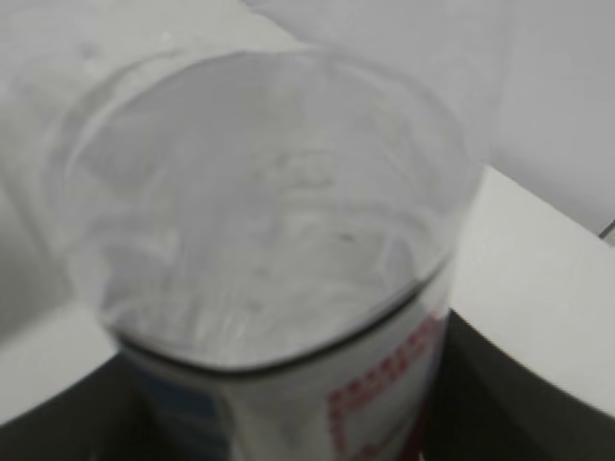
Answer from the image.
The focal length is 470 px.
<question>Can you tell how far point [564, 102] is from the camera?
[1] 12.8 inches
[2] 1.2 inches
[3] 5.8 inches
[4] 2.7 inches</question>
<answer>[1] 12.8 inches</answer>
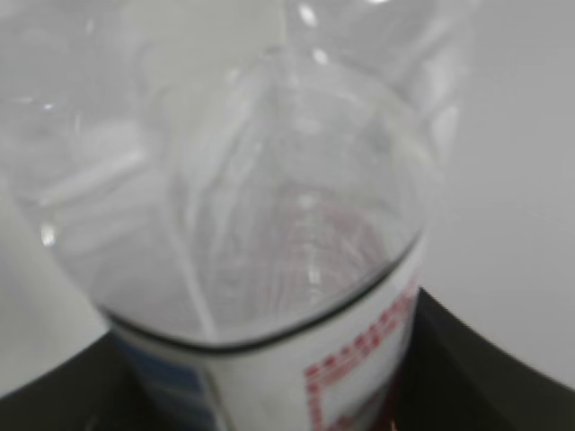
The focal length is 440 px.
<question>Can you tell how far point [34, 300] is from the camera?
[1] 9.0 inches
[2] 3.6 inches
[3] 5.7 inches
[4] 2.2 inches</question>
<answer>[1] 9.0 inches</answer>
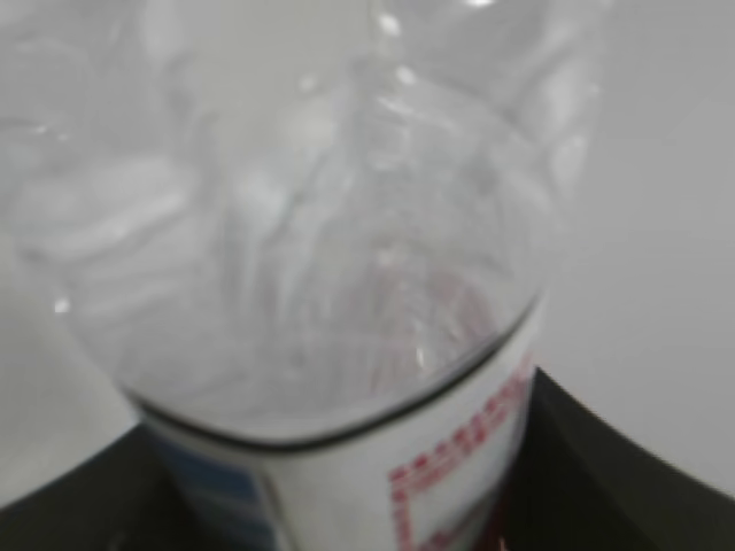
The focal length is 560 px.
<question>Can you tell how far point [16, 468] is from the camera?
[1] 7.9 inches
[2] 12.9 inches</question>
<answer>[1] 7.9 inches</answer>
